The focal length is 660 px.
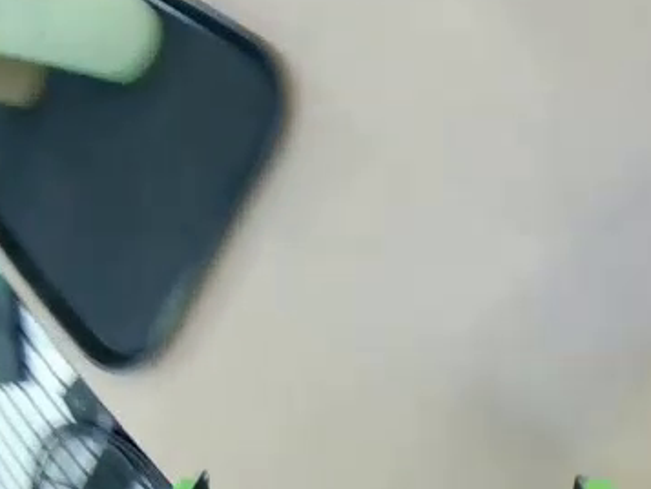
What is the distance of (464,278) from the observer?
360mm

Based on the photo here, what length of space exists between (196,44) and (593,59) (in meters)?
0.27

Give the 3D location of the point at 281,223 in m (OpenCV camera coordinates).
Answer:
(-0.028, -0.014, 0.416)

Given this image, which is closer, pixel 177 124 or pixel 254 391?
pixel 254 391

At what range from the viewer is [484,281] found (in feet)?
1.16

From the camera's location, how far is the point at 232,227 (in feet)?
1.42

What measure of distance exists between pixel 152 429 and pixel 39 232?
200 mm

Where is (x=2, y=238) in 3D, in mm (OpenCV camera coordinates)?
(-290, -11, 540)

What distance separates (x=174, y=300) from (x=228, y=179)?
92mm

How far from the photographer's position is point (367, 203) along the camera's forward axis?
1.278 feet

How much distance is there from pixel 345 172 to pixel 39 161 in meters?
0.29

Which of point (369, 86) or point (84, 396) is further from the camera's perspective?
point (84, 396)

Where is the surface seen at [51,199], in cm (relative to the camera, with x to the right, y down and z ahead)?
(-23.0, -4.1, 51.9)

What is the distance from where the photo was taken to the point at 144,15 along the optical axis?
45.9 cm

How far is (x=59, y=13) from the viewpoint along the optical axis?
0.38 m

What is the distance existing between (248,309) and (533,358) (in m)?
0.18

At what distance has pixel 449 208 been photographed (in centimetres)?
36.6

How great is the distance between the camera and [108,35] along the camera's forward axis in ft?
1.41

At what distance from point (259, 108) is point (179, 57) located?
87 millimetres

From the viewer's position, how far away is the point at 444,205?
36.8cm

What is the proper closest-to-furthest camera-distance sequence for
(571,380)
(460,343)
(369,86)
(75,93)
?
1. (571,380)
2. (460,343)
3. (369,86)
4. (75,93)

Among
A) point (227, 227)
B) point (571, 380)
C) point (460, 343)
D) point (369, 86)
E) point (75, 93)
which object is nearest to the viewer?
point (571, 380)

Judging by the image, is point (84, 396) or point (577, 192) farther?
point (84, 396)
